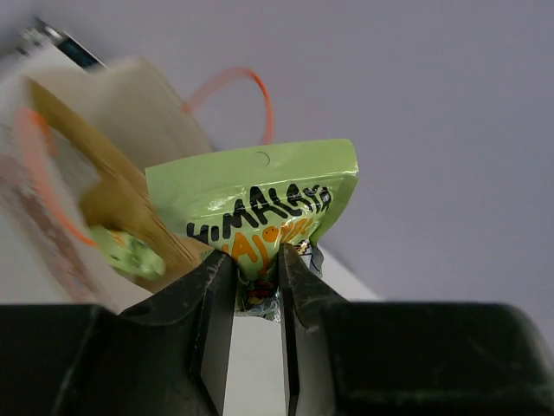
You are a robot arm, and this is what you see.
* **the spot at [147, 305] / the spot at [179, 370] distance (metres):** 0.02
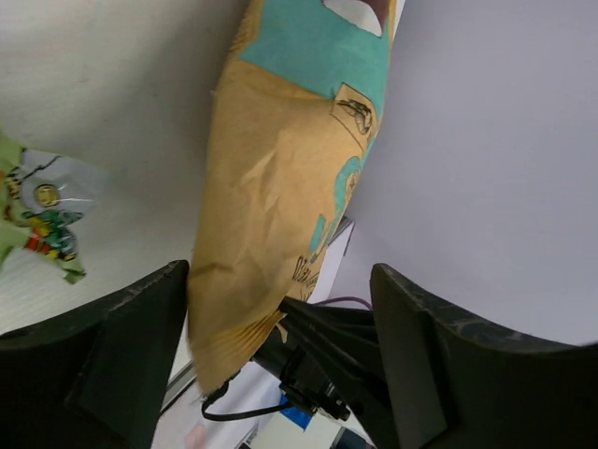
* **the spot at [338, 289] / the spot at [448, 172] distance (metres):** 0.36
